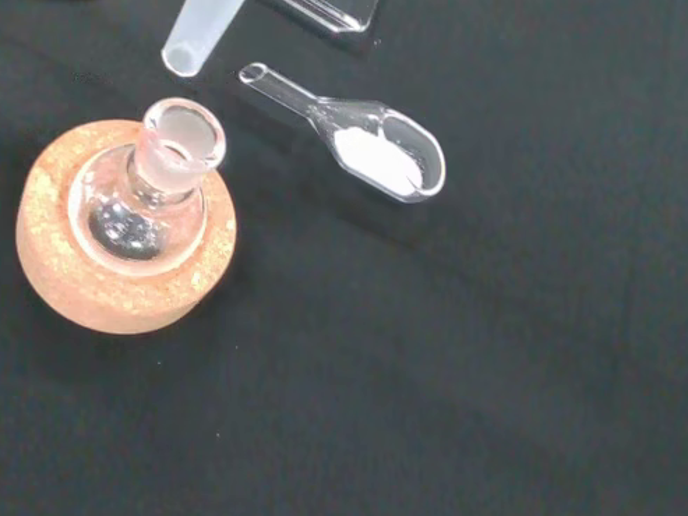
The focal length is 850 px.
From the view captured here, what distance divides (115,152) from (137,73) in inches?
3.21

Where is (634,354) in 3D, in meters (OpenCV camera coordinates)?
(0.152, 0.051, 0.450)

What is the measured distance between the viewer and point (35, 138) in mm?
347

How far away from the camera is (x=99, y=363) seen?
1.075 feet

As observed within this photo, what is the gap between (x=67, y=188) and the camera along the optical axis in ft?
1.035

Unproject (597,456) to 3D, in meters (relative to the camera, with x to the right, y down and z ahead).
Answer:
(0.124, 0.098, 0.417)

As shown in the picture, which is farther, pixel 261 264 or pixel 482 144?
pixel 482 144

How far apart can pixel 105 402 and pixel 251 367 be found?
0.201ft

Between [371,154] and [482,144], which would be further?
[482,144]

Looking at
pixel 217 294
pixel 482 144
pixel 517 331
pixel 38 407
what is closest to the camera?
pixel 38 407

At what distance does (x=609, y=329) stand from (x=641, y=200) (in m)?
0.088

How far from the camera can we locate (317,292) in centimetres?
38.0

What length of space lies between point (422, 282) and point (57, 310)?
0.168 m

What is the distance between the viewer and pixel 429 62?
455mm

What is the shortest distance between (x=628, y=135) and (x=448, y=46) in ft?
0.409

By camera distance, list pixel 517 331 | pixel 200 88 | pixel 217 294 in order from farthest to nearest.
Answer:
pixel 517 331, pixel 200 88, pixel 217 294

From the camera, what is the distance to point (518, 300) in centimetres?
42.8

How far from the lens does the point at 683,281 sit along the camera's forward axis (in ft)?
1.589

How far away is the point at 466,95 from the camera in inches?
18.09

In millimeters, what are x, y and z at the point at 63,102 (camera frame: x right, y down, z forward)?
(-116, -64, 357)

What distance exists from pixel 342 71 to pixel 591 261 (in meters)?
0.166

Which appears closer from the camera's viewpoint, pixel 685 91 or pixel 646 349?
pixel 646 349

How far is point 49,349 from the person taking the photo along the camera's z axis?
32.2 cm
